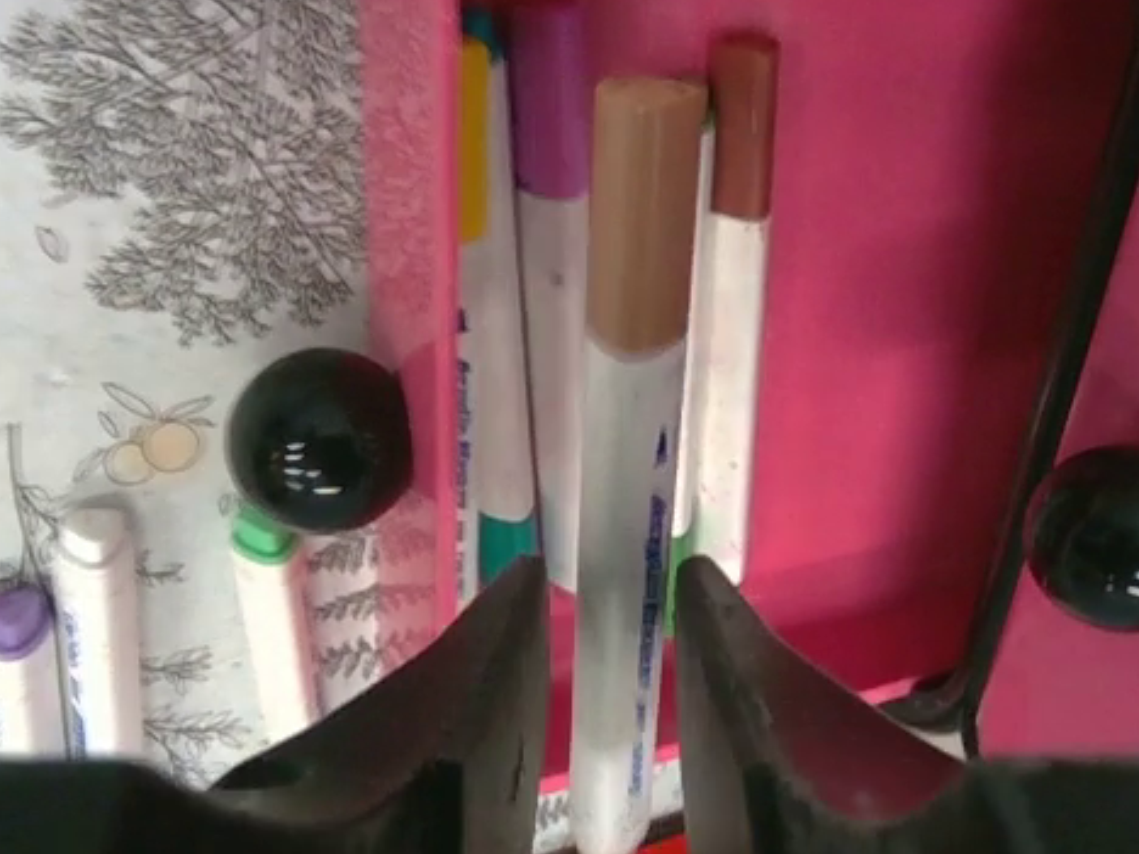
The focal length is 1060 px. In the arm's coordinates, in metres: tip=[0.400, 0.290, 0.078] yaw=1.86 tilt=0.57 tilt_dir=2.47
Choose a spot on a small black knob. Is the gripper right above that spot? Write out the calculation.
Small black knob: at (1130, 534)
Going straight down, the gripper lands at: (607, 571)
Gap right in the image: about 0.075 m
Gap up in the image: about -0.003 m
Image right, in the arm's axes = (cos(yaw), sin(yaw)) = (cos(1.86), sin(1.86)) = (-0.285, 0.958)
Image up, in the arm's axes = (-sin(yaw), cos(yaw)) = (-0.958, -0.285)
Move = gap right * image right + gap up * image up = 0.075 * (-0.285, 0.958) + (-0.003) * (-0.958, -0.285) = (-0.019, 0.073) m
Target = tip + move = (0.400, 0.290) + (-0.019, 0.073) = (0.381, 0.363) m
Length of the move = sqrt((-0.019)^2 + 0.073^2) = 0.075 m
Lined up (within 0.02 m)? 0.075 >= 0.02, so no
